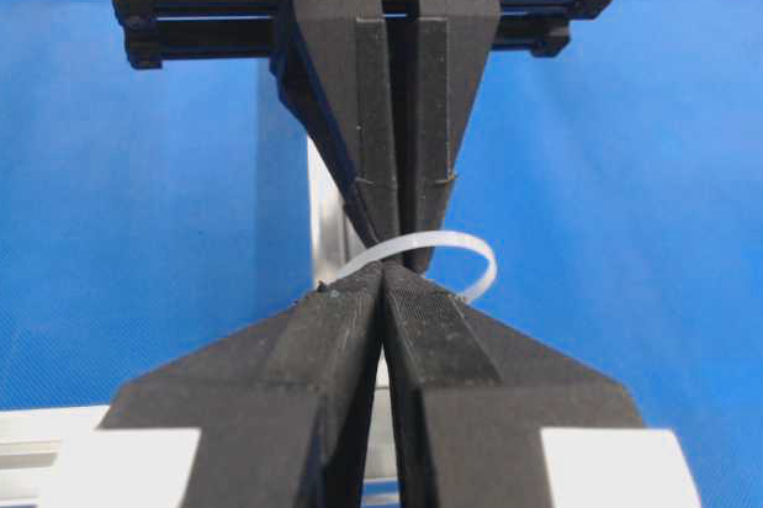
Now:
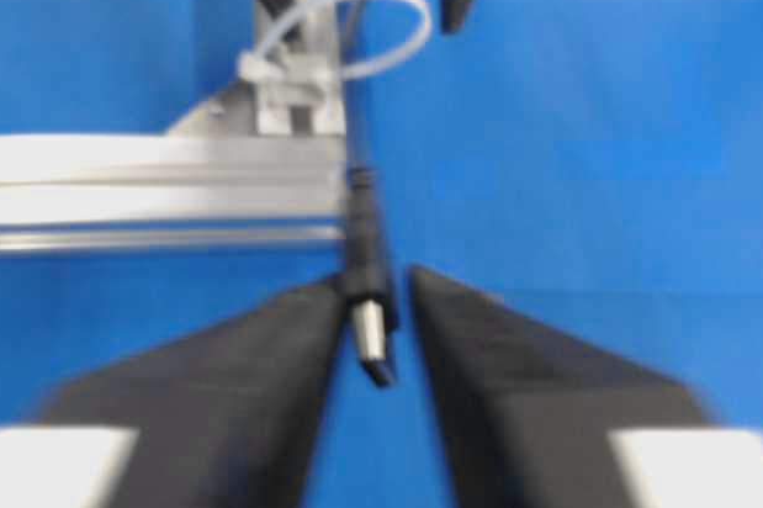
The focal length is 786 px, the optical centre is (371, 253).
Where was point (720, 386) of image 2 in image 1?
out of view
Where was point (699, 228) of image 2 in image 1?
out of view
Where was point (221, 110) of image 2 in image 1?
hidden
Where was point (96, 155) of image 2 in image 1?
hidden
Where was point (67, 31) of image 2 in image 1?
[126, 284]
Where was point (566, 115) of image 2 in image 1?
[653, 341]
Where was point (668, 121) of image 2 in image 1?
out of view
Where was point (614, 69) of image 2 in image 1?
[699, 287]
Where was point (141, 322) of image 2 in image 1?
out of view
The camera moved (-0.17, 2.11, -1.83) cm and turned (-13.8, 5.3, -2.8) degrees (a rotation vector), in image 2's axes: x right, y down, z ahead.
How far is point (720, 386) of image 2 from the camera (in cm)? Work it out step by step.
Same point in image 1: out of view, so can't triangulate
Depth ≈ 26.9 cm
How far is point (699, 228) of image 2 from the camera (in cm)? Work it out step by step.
Same point in image 1: out of view, so can't triangulate
Depth ≈ 29.4 cm
